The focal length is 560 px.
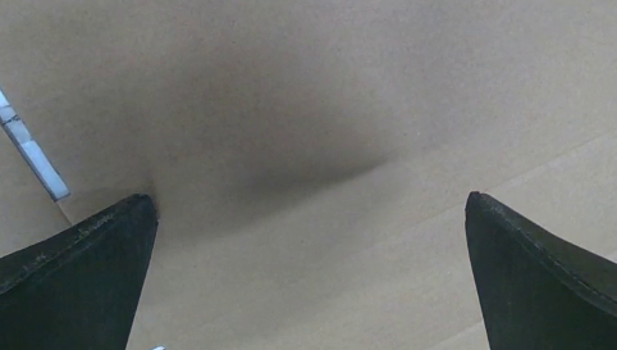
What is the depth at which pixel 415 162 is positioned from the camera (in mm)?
173

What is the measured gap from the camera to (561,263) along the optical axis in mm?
94

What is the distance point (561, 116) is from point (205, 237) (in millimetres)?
121

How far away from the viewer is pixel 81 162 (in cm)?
14.5

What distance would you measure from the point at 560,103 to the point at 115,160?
0.138 meters

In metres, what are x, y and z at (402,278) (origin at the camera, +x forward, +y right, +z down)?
(0.195, 0.033, 0.036)

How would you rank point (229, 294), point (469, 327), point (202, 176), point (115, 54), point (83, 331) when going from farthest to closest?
point (469, 327) → point (229, 294) → point (202, 176) → point (115, 54) → point (83, 331)

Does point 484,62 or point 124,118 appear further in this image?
point 484,62

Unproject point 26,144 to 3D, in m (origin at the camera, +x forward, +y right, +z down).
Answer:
(0.139, -0.069, -0.008)

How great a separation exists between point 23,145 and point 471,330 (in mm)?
170

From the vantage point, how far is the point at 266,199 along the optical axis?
0.542 ft

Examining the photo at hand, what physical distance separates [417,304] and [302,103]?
93mm

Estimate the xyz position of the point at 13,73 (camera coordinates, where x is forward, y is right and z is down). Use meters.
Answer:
(0.130, -0.068, -0.024)

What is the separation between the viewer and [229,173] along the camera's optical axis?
0.158 meters

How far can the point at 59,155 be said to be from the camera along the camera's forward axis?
142mm

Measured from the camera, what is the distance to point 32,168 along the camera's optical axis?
0.142 metres

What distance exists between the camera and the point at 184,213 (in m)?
0.160

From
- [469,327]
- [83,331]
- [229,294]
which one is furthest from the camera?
[469,327]

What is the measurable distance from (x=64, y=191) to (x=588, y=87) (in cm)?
16.2

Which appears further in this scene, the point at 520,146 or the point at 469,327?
the point at 469,327

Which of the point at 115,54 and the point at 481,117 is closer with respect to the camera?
the point at 115,54

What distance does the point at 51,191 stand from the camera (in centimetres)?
14.6

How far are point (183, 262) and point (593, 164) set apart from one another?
5.72 inches
